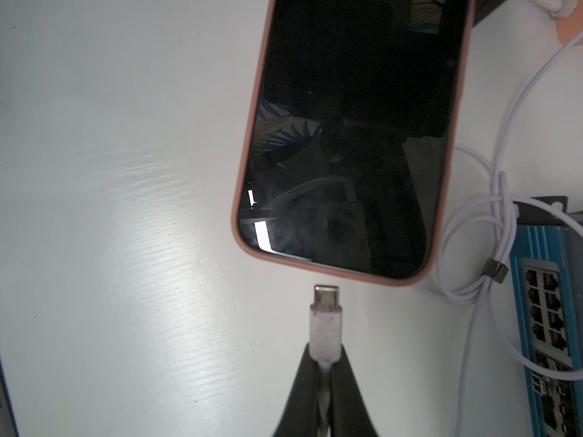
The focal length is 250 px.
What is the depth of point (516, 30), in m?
0.218
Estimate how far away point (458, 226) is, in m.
0.202
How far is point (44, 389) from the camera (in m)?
0.157
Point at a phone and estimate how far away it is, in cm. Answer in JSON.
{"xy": [376, 129], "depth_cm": 8.2}
